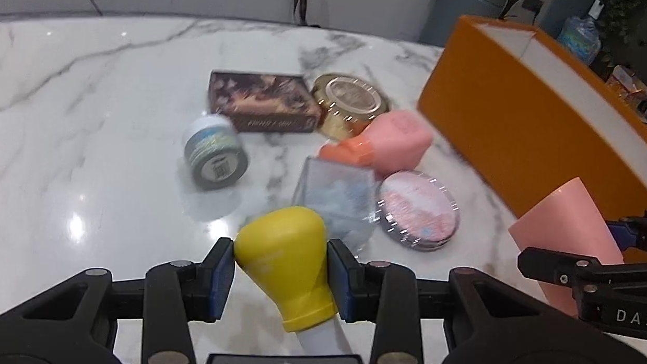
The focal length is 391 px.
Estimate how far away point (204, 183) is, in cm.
26.0
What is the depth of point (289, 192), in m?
0.284
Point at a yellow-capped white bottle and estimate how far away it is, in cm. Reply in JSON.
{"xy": [286, 267], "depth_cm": 13.2}
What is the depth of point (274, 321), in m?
0.210
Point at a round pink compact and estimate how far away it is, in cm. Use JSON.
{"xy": [418, 217], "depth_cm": 27.6}
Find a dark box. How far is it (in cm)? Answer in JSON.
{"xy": [264, 102], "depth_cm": 31.5}
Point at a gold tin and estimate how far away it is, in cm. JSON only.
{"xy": [348, 102], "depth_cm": 33.5}
